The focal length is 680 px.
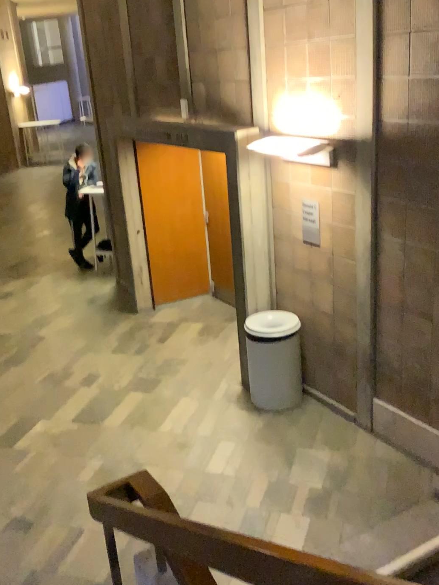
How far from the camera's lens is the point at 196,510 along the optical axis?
449cm

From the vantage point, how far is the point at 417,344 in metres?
4.62

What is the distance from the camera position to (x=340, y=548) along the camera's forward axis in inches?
163

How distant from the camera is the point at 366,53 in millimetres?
4327

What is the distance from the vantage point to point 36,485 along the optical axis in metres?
4.86

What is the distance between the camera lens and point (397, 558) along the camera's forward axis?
13.1 feet

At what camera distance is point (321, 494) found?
4.61 m

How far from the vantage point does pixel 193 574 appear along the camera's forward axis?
2.60 metres
